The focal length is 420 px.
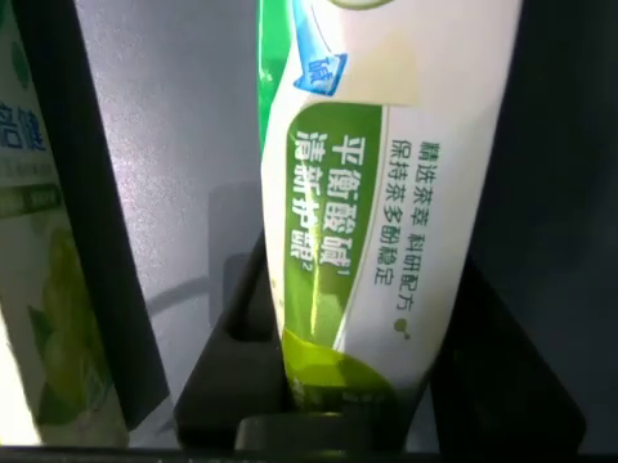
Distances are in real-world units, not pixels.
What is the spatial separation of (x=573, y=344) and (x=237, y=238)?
164mm

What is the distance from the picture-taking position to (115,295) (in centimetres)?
15.1

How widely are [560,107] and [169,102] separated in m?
0.159

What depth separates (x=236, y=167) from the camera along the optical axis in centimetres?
15.3

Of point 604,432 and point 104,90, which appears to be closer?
point 104,90

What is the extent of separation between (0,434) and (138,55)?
11.4 cm

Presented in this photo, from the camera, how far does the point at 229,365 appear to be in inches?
3.27

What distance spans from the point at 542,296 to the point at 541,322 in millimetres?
12

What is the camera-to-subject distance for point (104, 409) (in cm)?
13.9

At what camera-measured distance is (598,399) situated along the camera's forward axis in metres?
0.204

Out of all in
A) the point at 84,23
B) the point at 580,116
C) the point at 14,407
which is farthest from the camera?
the point at 580,116

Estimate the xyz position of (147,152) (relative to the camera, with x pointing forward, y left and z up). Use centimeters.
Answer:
(14.7, 5.5, 2.7)

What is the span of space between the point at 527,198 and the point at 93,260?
17.5 cm

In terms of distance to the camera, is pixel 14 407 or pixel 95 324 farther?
pixel 95 324

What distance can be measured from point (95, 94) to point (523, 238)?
0.580 ft

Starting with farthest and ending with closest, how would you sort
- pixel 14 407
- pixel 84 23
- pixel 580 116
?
pixel 580 116 → pixel 84 23 → pixel 14 407

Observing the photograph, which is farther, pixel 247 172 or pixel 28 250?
pixel 247 172

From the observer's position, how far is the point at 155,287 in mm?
153

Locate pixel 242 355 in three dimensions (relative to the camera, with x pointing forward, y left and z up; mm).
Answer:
(84, 13, -25)

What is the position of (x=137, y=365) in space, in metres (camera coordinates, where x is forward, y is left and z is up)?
(0.156, 0.062, -0.049)

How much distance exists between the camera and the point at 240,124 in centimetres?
15.2

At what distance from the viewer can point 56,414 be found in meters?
0.110

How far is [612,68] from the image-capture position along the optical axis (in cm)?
17.9
